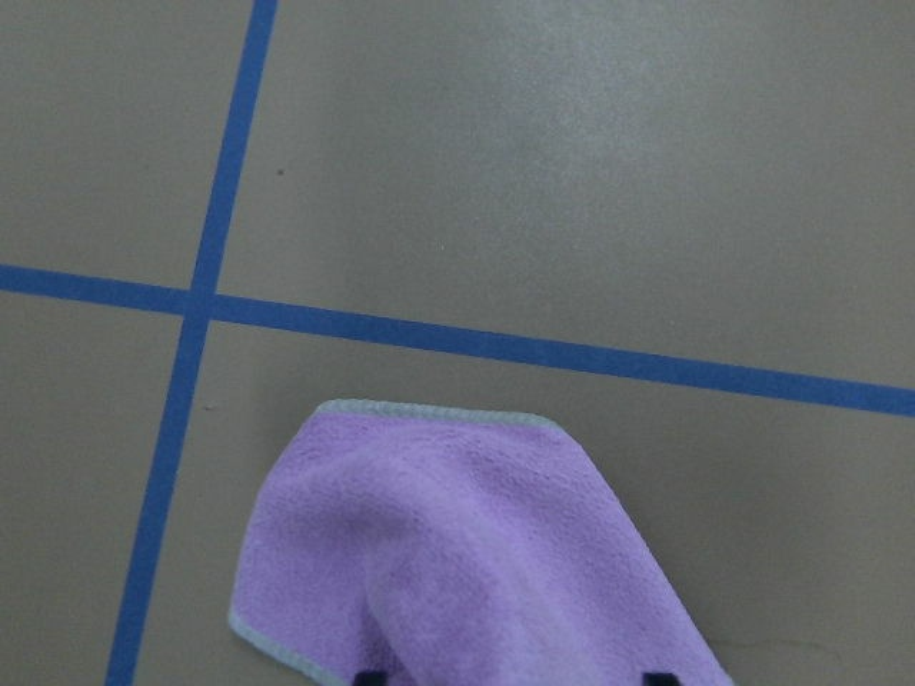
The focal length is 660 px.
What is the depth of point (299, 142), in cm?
26.2
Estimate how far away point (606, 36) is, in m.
0.266
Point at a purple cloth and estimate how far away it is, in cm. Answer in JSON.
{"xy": [443, 546], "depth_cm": 17.6}
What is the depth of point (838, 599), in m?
0.233
